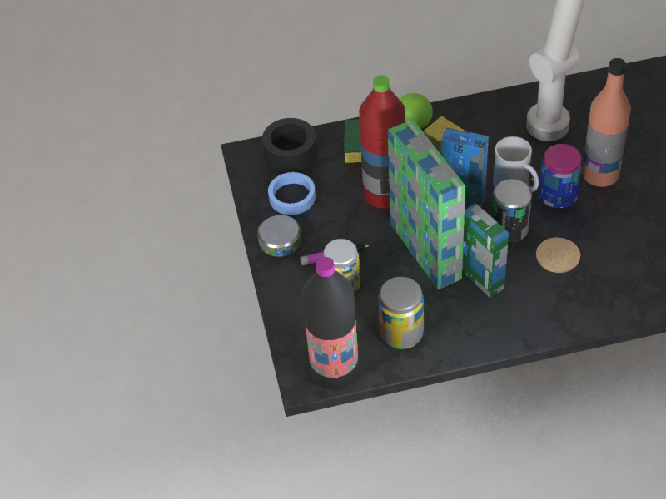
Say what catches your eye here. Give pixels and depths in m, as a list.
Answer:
- bottle (607,130): 2.518 m
- box (484,250): 2.397 m

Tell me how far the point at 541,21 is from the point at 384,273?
1667 mm

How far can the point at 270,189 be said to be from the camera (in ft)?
8.709

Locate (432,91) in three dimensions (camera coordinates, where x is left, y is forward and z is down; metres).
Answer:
(-0.287, 3.768, -0.457)

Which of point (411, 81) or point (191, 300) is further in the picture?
point (411, 81)

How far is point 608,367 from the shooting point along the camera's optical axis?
123.54 inches

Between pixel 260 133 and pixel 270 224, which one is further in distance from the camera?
pixel 260 133

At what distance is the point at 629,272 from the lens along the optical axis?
8.207 ft

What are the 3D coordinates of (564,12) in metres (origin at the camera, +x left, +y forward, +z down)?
(-0.436, 2.459, -0.447)

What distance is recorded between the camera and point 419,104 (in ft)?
8.918

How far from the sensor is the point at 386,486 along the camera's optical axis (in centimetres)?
296.6

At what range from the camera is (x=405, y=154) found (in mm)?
2367

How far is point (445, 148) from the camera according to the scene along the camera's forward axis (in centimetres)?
251.3

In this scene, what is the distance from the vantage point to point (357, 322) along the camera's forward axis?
2461 millimetres

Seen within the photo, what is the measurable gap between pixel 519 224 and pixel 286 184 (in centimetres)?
49.4

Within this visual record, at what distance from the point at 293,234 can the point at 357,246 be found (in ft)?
0.420

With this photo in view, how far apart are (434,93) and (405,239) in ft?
4.219

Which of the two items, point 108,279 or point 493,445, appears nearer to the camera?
point 493,445
